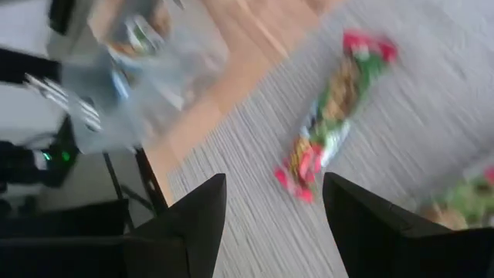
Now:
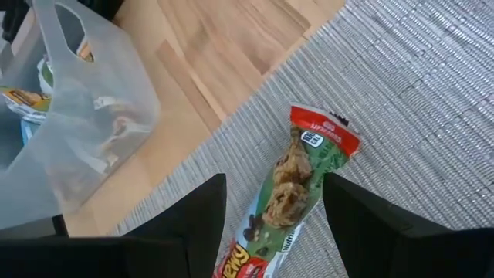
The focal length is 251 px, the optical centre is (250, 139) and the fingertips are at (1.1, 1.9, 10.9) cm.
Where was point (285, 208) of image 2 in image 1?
[341, 105]
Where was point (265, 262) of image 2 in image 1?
[322, 149]
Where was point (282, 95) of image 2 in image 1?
[334, 29]
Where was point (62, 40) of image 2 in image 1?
out of view
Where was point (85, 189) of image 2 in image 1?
[166, 124]
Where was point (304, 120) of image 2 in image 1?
[354, 43]
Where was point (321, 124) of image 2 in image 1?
[367, 44]
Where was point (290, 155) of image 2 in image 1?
[343, 68]
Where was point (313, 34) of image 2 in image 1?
out of view
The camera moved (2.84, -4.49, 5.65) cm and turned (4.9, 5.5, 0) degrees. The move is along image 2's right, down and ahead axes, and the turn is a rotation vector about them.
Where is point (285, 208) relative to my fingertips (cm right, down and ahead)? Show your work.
In image 1: (341, 105)
Lens distortion: small
Corrected for the turn = (341, 105) rotated by (-4.9, -5.5, 0) degrees = (314, 127)
Shift in y = 127 - 208 = -81 px
Pixels from centre = 127 - 139 = -12 px
Depth = (focal length × move down - pixels from centre × move ahead) / shift = (251 × (-4.49) - (-12) × 5.65) / (-81) = (-1126.99 - (-67.8)) / (-81) = -1059.19 / (-81) = 13.1 cm
Right of the camera = (x - centre x) × depth / focal length = (285 - 250) × 13.1 / 251 = 1.8 cm
Down from the camera = (y - centre y) × depth / focal length = (208 - 139) × 13.1 / 251 = 3.6 cm
From the fingertips = (right, down, depth) - fingertips = (1.8, 3.6, 13.1) - (1.1, 1.9, 10.9) = (0.7, 1.7, 2.2) cm
Between the fingers? no
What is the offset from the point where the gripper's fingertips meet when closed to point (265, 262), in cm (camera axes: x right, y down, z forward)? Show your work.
In image 1: (322, 149)
Lens distortion: small
Corrected for the turn = (322, 149) rotated by (-4.9, -5.5, 0) degrees = (297, 170)
Shift in y = 170 - 262 = -92 px
Pixels from centre = 170 - 139 = 31 px
Depth = (focal length × move down - pixels from centre × move ahead) / shift = (251 × (-4.49) - 31 × 5.65) / (-92) = (-1126.99 - 175.15) / (-92) = -1302.14 / (-92) = 14.2 cm
Right of the camera = (x - centre x) × depth / focal length = (265 - 250) × 14.2 / 251 = 0.8 cm
Down from the camera = (y - centre y) × depth / focal length = (262 - 139) × 14.2 / 251 = 7.0 cm
From the fingertips = (right, down, depth) - fingertips = (0.8, 7.0, 14.2) - (1.1, 1.9, 10.9) = (-0.3, 5.1, 3.3) cm
Between the fingers? no
